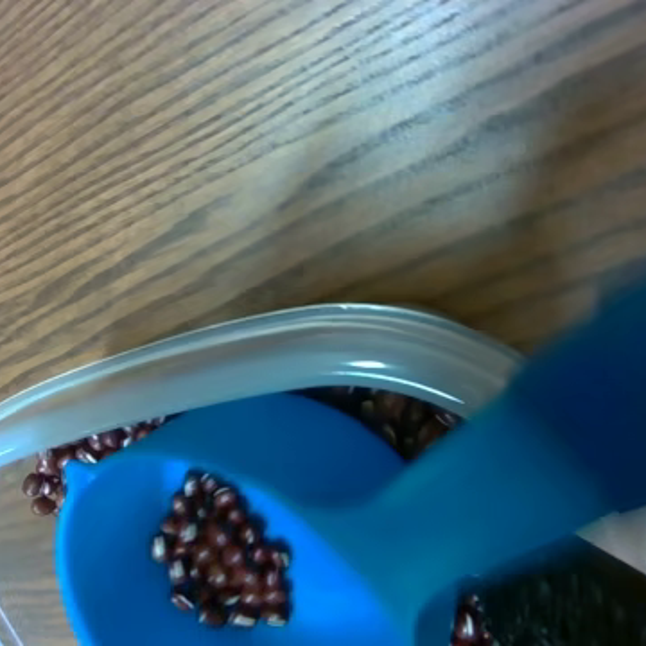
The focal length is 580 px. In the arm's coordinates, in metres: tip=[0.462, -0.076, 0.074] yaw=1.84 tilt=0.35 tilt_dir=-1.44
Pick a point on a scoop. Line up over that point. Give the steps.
Scoop: at (392, 528)
Spot straight below the gripper: (259, 497)
Gap right in the image ≈ 0.023 m
Gap up in the image ≈ 0.008 m (as if seen from straight overhead; perspective puts the point's pixel below the landing spot)
Image right, in the arm's axes = (cos(yaw), sin(yaw)) = (cos(1.84), sin(1.84)) = (-0.266, 0.964)
Image up, in the arm's axes = (-sin(yaw), cos(yaw)) = (-0.964, -0.266)
Move = gap right × image right + gap up × image up = 0.023 × (-0.266, 0.964) + 0.008 × (-0.964, -0.266) = (-0.014, 0.020) m
Goal = tip + move = (0.462, -0.076) + (-0.014, 0.020) = (0.448, -0.056) m
Length of the move = √((-0.014)² + 0.020²) = 0.024 m
Lined up before moving (within 0.02 m)? 0.024 ≥ 0.02, so no
